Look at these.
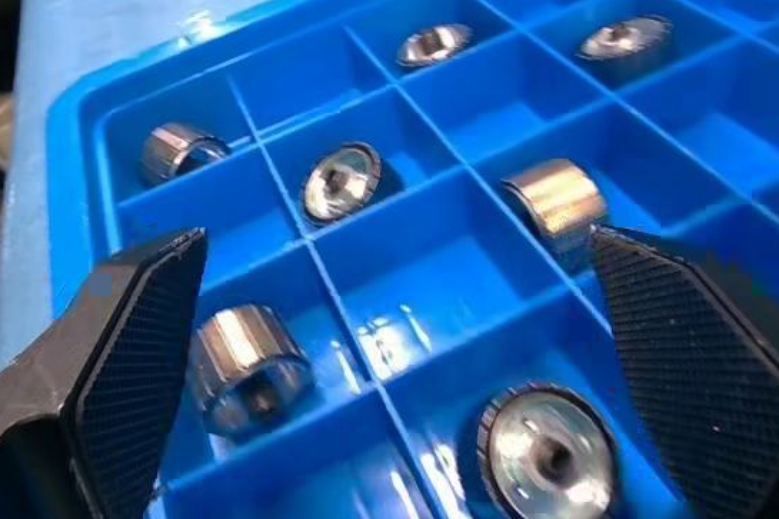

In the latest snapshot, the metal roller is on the left.
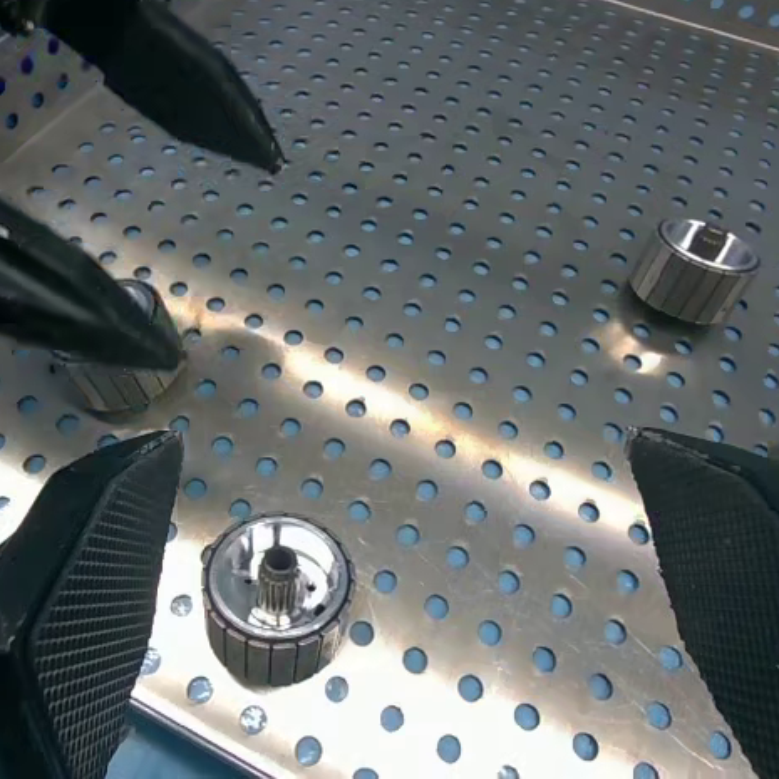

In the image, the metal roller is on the right.
